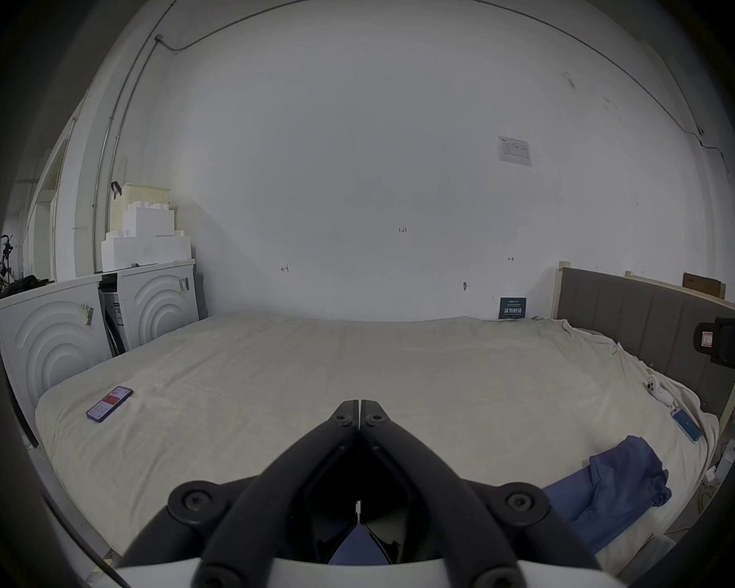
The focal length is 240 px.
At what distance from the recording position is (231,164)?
1.17m

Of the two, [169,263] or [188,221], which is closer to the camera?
[169,263]

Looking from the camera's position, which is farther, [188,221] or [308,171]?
[188,221]

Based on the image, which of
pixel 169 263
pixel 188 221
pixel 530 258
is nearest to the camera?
pixel 169 263

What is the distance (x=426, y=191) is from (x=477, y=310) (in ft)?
2.24

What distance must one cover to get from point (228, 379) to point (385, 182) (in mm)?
1102

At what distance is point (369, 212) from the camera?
1.16 meters

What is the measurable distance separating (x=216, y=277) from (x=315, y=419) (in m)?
1.26

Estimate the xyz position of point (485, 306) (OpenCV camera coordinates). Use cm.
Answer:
(64.2, 6.6, 118.8)

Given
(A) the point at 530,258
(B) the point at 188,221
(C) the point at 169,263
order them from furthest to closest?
(B) the point at 188,221 > (A) the point at 530,258 > (C) the point at 169,263

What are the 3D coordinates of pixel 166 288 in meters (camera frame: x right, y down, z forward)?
(-1.056, -0.035, 0.952)

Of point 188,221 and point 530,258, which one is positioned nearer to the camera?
point 530,258

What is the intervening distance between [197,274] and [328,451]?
66.24 inches

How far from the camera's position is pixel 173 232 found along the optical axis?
1039 millimetres

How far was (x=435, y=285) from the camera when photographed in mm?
1195

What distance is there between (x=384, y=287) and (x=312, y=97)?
120.7cm

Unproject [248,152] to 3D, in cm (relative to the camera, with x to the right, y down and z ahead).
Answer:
(-70.6, -86.0, 114.5)

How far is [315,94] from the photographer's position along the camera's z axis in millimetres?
1048

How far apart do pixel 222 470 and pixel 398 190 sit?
125.5 centimetres

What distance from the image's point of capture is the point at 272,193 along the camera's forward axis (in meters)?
1.18

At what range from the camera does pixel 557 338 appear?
0.78 metres

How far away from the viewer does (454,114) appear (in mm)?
1012

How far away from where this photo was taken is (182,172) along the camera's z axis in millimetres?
1191
